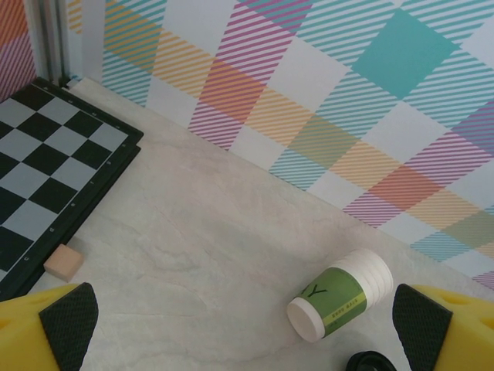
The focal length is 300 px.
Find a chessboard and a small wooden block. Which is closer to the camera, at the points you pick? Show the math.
Chessboard: at (65, 151), depth ≈ 41.6 cm
Small wooden block: at (65, 260), depth ≈ 35.5 cm
Depths: 35.5 < 41.6
Closer: small wooden block
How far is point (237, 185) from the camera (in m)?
0.56
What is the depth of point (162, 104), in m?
0.55
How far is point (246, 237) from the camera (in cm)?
50.6
